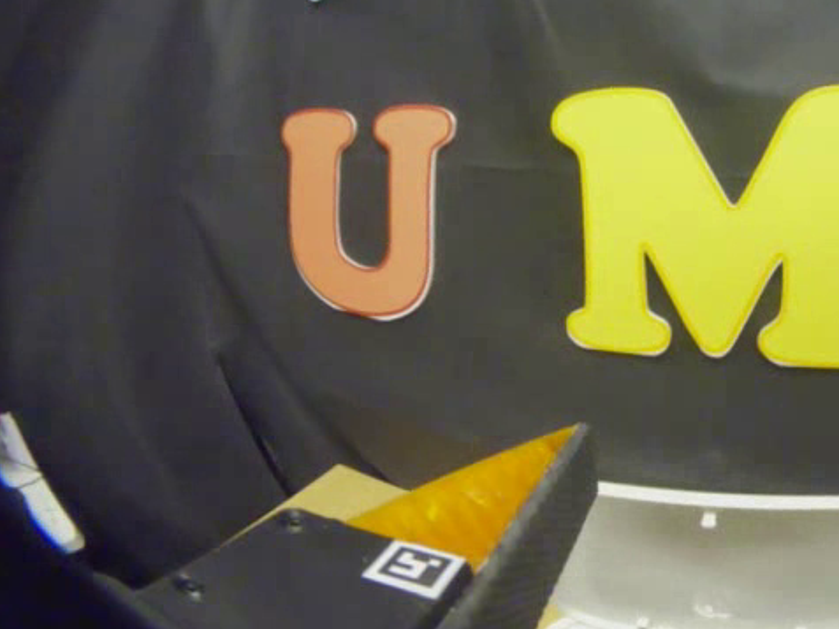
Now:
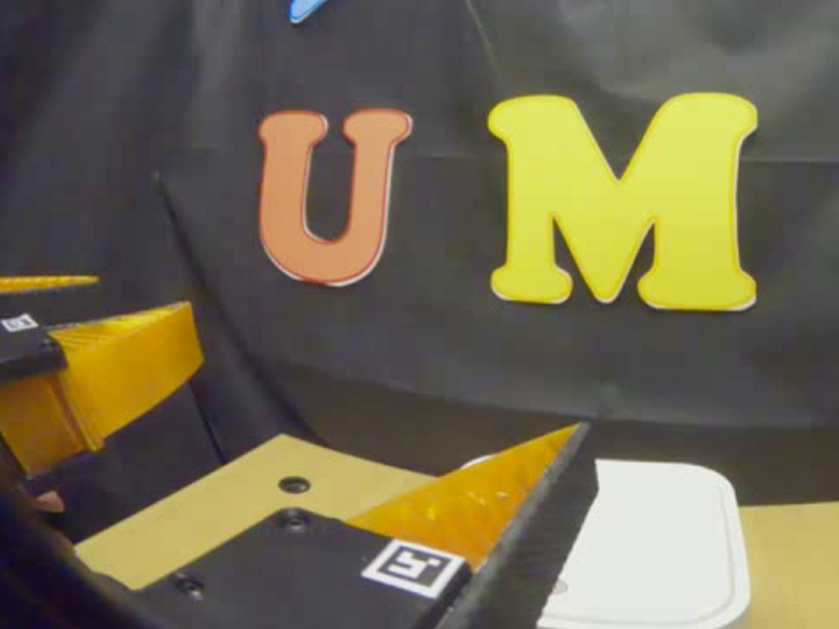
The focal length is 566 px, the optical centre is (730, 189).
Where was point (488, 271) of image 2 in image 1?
[562, 313]
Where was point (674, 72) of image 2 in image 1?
[805, 54]
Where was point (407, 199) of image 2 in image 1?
[455, 219]
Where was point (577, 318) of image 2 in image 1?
[678, 373]
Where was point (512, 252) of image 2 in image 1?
[592, 291]
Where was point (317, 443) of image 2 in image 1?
[378, 478]
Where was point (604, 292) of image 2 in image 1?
[713, 344]
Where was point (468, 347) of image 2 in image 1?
[542, 399]
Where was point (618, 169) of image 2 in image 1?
[732, 188]
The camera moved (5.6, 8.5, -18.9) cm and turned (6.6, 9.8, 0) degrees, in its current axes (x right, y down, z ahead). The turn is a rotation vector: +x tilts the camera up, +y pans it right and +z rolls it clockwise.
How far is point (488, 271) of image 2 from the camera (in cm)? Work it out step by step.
Same point in image 1: (562, 313)
Lens distortion: too large to triangulate
Estimated depth ≈ 68.1 cm
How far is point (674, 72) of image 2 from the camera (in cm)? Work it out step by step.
Same point in image 1: (805, 54)
Lens distortion: too large to triangulate
Estimated depth ≈ 69.8 cm
